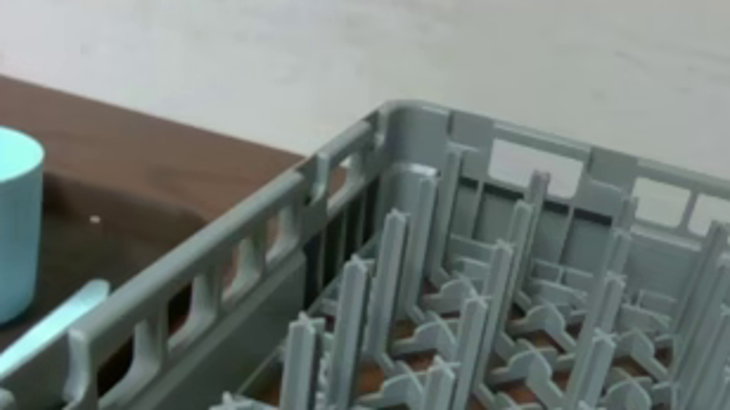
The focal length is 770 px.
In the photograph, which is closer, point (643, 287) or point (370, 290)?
point (370, 290)

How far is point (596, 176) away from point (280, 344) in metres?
0.230

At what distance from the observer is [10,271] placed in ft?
1.282

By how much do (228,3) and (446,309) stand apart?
1.084 ft

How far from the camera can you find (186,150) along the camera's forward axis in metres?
0.648

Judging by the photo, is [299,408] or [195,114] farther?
[195,114]

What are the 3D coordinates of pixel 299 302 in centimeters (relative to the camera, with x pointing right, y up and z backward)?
(-3.3, -5.1, -40.6)

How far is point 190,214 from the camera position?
538 millimetres

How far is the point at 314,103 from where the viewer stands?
0.652 meters

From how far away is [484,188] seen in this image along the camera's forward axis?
51.6 centimetres

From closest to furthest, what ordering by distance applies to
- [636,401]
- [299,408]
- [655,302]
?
[299,408], [636,401], [655,302]

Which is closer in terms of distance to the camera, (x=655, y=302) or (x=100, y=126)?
(x=655, y=302)

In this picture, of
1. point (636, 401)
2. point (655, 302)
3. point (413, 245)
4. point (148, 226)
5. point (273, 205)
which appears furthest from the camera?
point (148, 226)

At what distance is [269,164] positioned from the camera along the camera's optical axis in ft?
2.116

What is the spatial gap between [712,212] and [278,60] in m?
0.361

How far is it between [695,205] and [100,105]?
50.6cm

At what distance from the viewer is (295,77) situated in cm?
65.0

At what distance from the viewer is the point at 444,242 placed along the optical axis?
486 mm

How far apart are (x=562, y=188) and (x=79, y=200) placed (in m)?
0.321

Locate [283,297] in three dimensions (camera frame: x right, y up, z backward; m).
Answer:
(-0.039, -0.046, -0.385)

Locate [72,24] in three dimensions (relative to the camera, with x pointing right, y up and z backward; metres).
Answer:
(-0.247, 0.152, -0.706)

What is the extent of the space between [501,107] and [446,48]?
6.1 cm

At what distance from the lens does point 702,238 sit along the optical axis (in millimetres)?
469
